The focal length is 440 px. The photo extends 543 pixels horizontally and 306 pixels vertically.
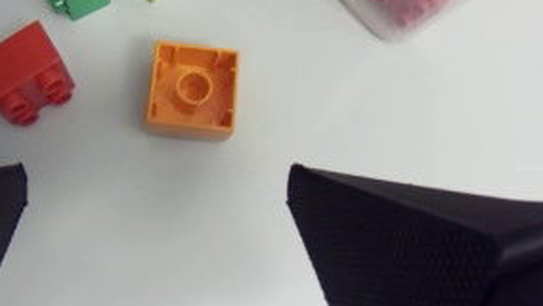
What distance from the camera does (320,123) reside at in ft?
0.616

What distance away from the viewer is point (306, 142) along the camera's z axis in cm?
18.5

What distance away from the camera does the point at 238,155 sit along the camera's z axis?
0.176 m

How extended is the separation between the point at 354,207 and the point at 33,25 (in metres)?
0.125

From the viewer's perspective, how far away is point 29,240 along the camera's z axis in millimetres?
149

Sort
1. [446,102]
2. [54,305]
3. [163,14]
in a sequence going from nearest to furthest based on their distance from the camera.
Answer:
[54,305] < [163,14] < [446,102]

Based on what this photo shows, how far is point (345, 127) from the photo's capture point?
7.50 inches

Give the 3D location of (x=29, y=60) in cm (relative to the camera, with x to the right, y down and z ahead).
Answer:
(-8.3, -3.0, 13.1)

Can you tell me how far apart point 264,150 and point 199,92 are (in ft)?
0.122

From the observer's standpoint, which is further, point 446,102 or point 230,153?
point 446,102

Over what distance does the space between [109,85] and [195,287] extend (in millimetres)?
89

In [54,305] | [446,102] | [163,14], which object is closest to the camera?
[54,305]

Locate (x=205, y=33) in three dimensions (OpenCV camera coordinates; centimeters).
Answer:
(-2.8, -5.2, 18.2)

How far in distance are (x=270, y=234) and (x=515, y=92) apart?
0.162 m

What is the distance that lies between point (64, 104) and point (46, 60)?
0.101 feet

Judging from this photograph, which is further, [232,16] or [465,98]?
[465,98]

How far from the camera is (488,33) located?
22.6cm

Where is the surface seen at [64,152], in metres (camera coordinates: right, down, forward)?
(-0.081, 0.002, 0.158)

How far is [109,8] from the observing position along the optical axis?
0.173 m

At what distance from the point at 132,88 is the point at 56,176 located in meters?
0.048

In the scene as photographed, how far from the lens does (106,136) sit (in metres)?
0.164

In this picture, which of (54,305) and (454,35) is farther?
(454,35)

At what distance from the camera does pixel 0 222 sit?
81mm
